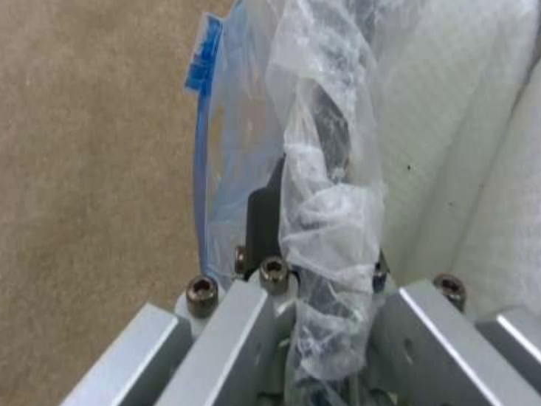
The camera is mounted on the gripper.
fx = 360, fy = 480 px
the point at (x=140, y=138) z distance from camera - 461 millimetres.
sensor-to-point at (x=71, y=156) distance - 430 millimetres.
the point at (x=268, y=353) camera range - 90 millimetres.
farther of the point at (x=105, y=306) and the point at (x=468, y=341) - The point at (x=105, y=306).
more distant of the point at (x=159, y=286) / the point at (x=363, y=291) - The point at (x=159, y=286).
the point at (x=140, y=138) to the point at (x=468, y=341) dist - 447 millimetres.
